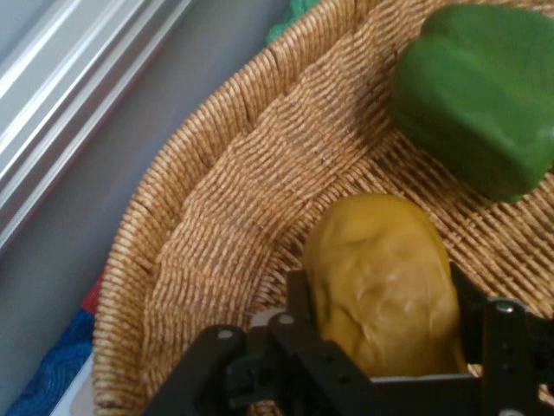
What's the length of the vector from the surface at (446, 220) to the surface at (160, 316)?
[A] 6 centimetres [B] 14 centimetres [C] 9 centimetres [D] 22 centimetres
B
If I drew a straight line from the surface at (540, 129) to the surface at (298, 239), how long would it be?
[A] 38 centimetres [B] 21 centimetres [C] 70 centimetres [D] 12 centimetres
D
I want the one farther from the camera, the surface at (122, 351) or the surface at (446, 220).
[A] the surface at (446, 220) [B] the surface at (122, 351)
A
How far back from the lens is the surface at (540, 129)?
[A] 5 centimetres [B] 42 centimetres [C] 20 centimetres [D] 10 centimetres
C
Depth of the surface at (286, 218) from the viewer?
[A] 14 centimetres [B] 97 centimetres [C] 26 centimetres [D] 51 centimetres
C
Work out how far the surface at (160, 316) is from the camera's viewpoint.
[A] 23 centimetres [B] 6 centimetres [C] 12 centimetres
A
